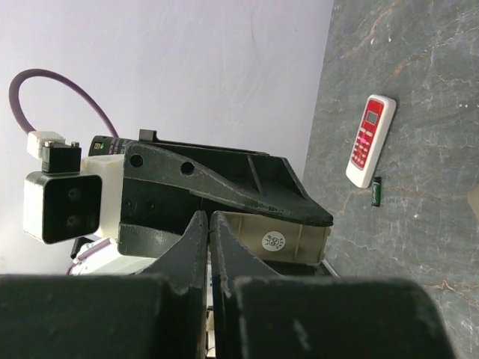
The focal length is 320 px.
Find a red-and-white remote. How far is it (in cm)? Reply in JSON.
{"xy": [381, 105], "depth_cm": 44.1}
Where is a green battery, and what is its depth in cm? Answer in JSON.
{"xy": [376, 183], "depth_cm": 45.8}
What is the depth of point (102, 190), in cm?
22.1
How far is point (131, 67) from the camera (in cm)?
73.1
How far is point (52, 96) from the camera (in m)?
0.73
